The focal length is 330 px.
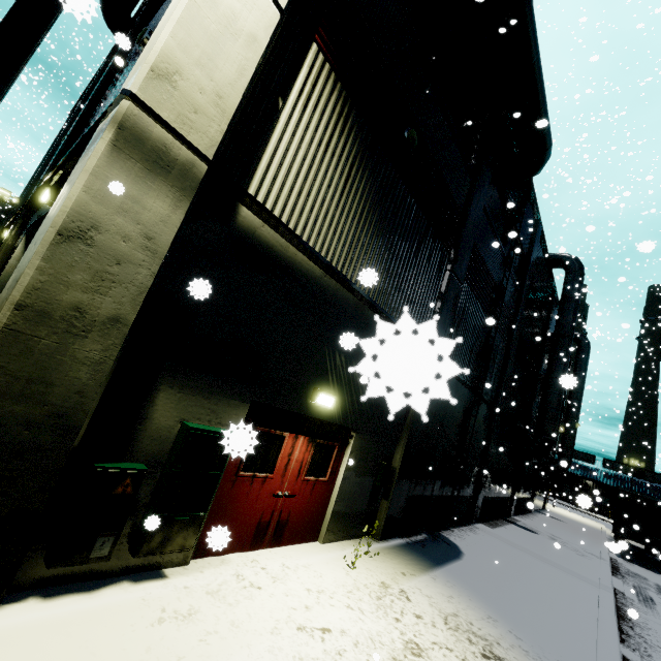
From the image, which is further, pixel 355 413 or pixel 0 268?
pixel 0 268

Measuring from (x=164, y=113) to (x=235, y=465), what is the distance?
15.4 ft

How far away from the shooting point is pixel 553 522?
78.4ft

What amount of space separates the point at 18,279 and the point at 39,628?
312 cm

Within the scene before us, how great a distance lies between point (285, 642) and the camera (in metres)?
3.76

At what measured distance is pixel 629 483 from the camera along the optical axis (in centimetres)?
6047

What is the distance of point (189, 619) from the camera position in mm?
3621

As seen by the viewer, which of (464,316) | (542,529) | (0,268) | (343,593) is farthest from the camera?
(542,529)

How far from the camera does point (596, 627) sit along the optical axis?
290 inches

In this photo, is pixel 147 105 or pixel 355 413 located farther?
pixel 355 413

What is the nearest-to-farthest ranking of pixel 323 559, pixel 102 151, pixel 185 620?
pixel 102 151, pixel 185 620, pixel 323 559

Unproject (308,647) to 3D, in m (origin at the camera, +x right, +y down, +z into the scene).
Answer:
(-0.26, 3.67, 3.83)

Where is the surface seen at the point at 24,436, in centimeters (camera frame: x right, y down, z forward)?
(-276, 95, 298)

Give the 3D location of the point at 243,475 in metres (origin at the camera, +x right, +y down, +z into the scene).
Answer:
(-1.37, 2.28, 5.20)

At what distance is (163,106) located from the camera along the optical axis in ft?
11.6

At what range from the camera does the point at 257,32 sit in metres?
4.24

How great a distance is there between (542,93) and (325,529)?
13.6m

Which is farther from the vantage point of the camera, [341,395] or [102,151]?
[341,395]

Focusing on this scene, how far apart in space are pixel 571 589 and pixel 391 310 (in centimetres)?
982

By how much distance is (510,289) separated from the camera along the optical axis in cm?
1507

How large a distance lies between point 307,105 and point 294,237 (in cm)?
216

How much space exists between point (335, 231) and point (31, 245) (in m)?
4.21

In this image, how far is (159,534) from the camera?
158 inches
